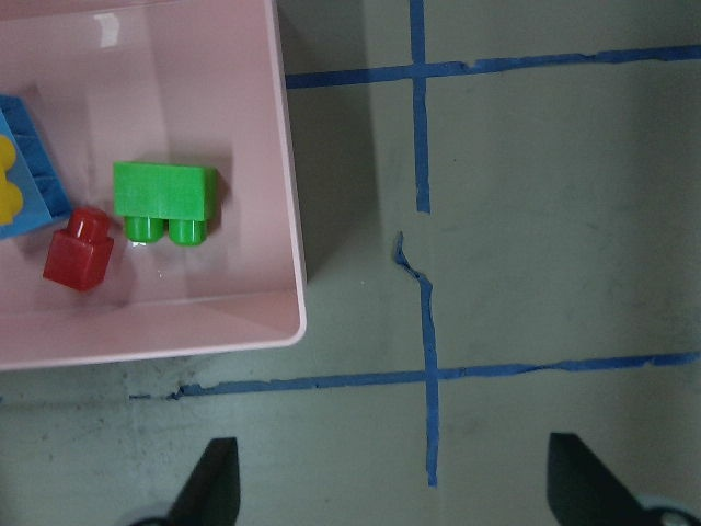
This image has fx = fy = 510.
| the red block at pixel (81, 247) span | 2.3 in |
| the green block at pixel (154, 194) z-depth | 14.0 in |
